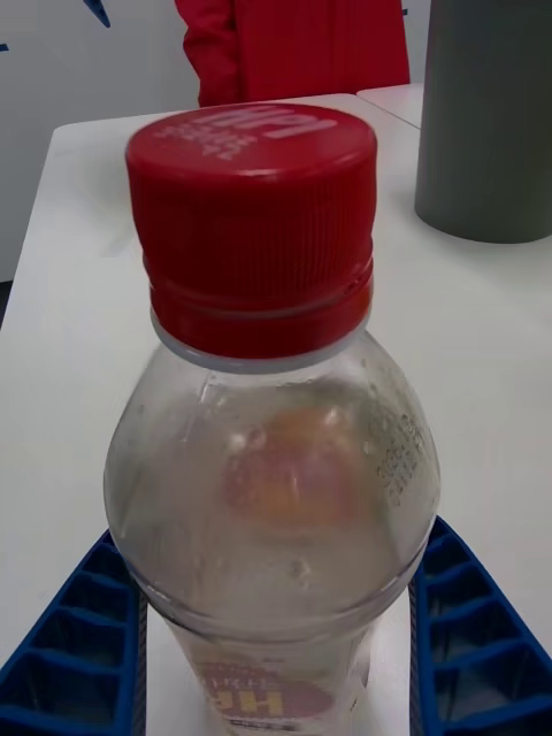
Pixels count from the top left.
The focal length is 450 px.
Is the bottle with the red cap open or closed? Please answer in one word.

Closed

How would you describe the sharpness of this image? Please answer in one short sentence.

The image is somewhat soft, with limited fine detail.

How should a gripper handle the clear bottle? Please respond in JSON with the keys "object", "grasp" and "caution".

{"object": "clear bottle", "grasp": "hold the sides evenly with both fingers", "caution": "avoid squeezing hard, as the plastic may deform"}

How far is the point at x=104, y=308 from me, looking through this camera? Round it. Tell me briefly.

Approximately 0.39 meters.

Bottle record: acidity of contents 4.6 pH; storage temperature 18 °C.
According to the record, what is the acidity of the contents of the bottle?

A pH of 4.6

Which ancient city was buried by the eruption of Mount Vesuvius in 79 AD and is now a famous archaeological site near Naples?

The city was Pompeii.

